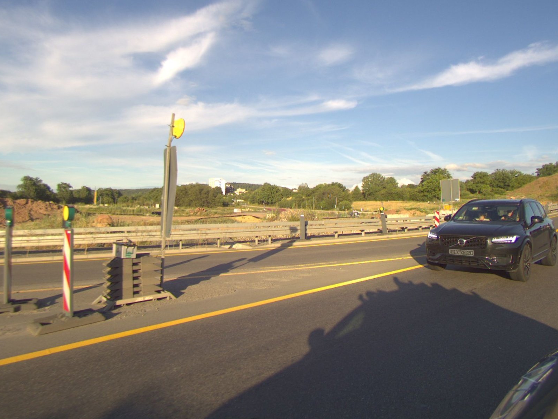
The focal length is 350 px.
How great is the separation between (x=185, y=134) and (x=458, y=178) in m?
24.5

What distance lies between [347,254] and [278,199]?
12.1 m

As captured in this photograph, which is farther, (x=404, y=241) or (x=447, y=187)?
(x=447, y=187)

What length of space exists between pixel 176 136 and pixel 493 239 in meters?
6.61

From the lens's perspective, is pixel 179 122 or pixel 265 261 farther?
pixel 265 261

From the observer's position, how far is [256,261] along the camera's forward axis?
9.92m

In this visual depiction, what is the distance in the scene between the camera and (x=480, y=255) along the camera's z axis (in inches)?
300

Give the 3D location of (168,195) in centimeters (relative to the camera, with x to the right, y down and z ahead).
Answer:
(-189, -24, 580)

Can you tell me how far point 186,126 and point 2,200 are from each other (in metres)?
71.3

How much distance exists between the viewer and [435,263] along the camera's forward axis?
29.0ft

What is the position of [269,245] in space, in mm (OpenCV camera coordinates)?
(-396, 1414, 14061)

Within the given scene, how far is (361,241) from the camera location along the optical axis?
51.3ft

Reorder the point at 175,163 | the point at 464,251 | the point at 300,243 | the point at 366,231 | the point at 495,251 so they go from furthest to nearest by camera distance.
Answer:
the point at 366,231, the point at 300,243, the point at 464,251, the point at 495,251, the point at 175,163

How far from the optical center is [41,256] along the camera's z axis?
10.8m

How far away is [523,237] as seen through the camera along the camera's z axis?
744 cm

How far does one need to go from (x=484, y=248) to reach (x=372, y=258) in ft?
10.9

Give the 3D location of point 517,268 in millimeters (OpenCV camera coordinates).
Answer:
(4883, 1163, 7489)

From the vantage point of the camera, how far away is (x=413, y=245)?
1399 cm

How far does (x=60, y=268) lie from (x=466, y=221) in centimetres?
1006

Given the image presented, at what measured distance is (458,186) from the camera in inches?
1015

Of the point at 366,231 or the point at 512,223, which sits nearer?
the point at 512,223

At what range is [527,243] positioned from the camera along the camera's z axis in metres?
7.30

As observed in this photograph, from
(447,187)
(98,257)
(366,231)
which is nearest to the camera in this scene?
(98,257)
